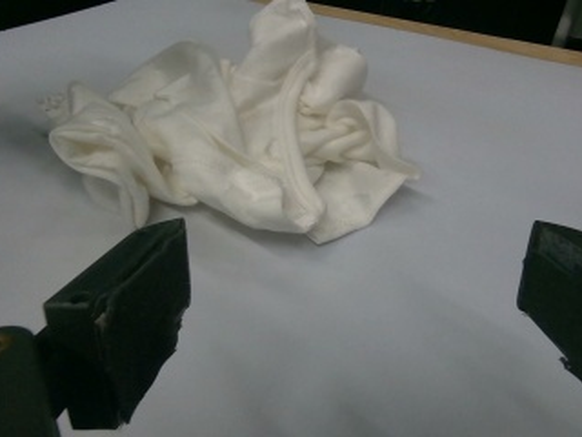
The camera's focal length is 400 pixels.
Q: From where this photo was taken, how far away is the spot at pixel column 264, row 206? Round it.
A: About 18 centimeters.
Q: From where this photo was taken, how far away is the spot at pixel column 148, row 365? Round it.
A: About 8 centimeters.
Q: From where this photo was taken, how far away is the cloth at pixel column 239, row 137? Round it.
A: About 20 centimeters.
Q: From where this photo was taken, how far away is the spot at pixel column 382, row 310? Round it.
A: About 16 centimeters.
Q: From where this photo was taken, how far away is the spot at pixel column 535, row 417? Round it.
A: About 13 centimeters.
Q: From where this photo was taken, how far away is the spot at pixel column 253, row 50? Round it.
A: About 24 centimeters.
